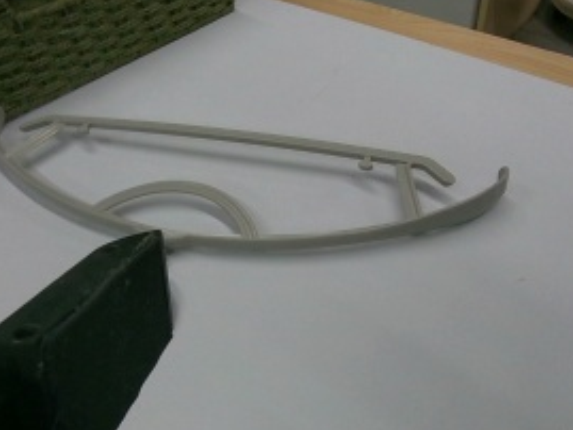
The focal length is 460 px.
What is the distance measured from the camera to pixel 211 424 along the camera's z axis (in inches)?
8.71

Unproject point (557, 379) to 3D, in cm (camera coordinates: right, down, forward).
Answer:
(13.2, 8.1, 21.1)

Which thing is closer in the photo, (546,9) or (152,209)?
(152,209)

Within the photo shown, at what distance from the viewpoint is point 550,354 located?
0.22m

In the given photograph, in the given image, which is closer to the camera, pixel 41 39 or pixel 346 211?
pixel 346 211

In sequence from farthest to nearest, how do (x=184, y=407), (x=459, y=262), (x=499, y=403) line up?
1. (x=459, y=262)
2. (x=184, y=407)
3. (x=499, y=403)

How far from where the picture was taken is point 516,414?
0.20 m

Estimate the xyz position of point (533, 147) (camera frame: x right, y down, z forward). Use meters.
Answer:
(0.185, -0.050, 0.328)

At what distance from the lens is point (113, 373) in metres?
0.07

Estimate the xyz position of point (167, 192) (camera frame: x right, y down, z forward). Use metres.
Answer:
(-0.082, -0.016, 0.333)

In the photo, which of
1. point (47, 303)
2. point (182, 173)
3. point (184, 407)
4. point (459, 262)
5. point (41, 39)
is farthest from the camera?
point (41, 39)

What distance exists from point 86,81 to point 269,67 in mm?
172

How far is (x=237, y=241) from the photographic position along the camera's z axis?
11.39 inches

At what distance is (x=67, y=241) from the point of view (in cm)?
31.8

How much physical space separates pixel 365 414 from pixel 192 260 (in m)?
0.14

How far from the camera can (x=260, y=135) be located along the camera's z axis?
1.144ft

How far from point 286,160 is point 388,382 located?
0.18 metres

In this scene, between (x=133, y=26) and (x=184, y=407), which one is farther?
(x=133, y=26)

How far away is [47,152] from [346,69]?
10.40 inches

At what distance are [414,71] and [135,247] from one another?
0.39 meters

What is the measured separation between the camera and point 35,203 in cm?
34.9

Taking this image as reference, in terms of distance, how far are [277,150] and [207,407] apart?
0.650ft

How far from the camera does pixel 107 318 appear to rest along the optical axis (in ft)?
0.24
